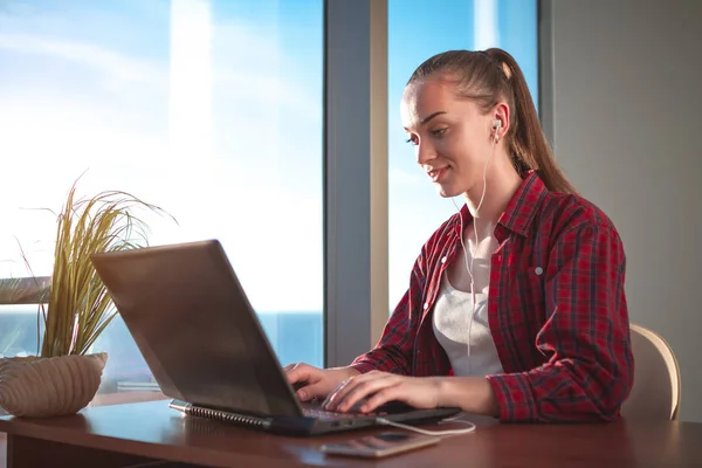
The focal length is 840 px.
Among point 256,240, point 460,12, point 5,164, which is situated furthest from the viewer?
point 460,12

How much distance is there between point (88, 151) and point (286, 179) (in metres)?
0.71

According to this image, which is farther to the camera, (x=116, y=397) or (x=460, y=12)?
(x=460, y=12)

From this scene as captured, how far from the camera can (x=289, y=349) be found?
8.50 ft

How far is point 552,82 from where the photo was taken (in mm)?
4098

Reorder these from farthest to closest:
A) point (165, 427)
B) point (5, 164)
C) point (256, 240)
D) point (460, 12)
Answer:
point (460, 12), point (256, 240), point (5, 164), point (165, 427)

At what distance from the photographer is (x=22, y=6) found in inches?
75.4

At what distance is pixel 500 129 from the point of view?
1751 mm

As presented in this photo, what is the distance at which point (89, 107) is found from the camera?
2037 mm

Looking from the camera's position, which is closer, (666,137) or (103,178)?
(103,178)

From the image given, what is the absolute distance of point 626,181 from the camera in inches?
148

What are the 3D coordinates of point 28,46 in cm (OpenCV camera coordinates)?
(-74, -43, 192)

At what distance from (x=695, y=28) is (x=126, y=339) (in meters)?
2.79

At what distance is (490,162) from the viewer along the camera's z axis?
174cm

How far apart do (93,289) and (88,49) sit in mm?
799

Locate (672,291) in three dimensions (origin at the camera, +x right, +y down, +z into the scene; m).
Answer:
(1.39, 0.25, 3.62)

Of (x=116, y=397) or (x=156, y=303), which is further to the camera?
(x=116, y=397)

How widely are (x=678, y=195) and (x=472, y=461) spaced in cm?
303

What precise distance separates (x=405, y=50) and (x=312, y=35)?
0.47 metres

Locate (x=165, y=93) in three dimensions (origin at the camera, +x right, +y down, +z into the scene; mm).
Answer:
(-494, -376, 2227)

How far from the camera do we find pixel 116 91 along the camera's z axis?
210cm

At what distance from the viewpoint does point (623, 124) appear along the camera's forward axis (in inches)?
150
